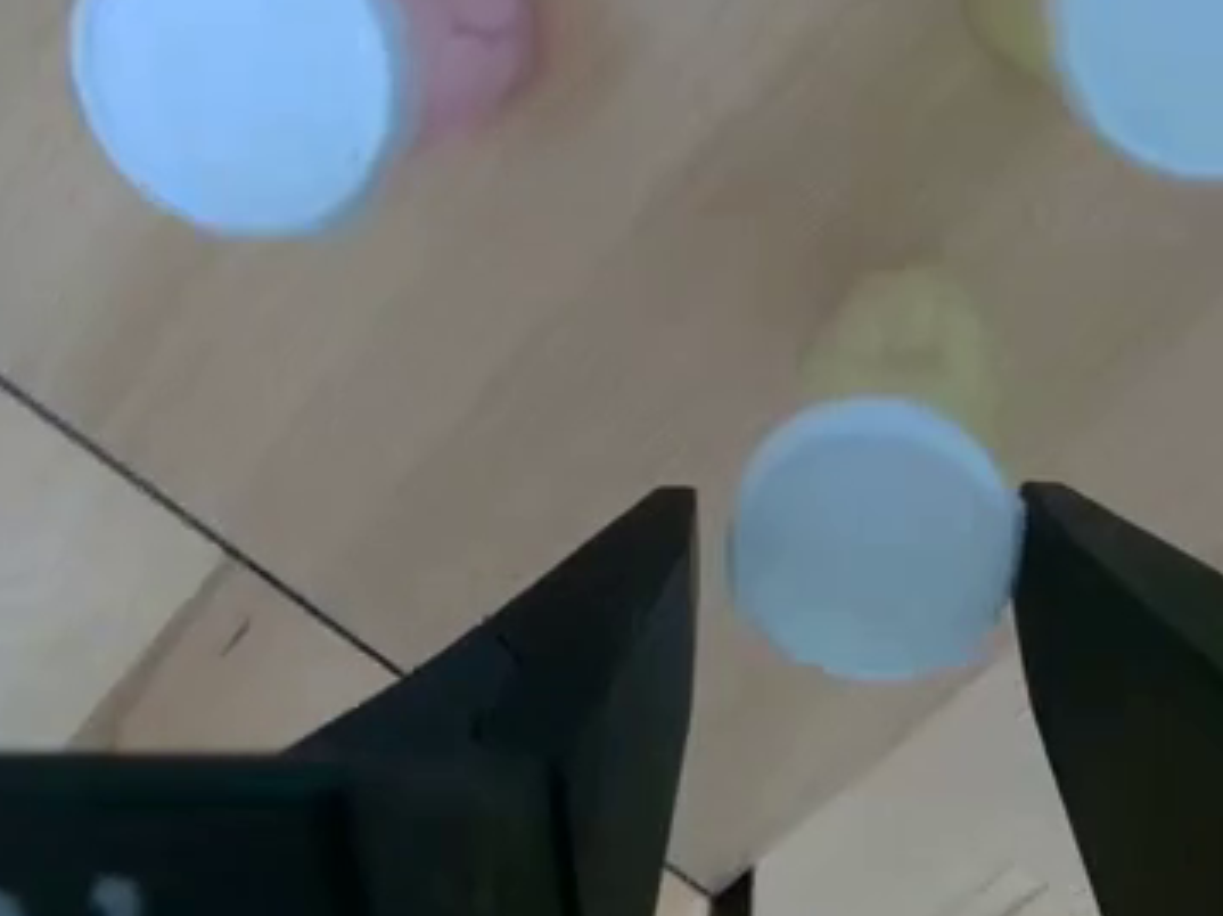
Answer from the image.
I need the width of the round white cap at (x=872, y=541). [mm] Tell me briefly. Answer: About 25 mm across.
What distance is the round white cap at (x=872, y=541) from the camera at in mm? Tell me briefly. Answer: Close to 96 mm.
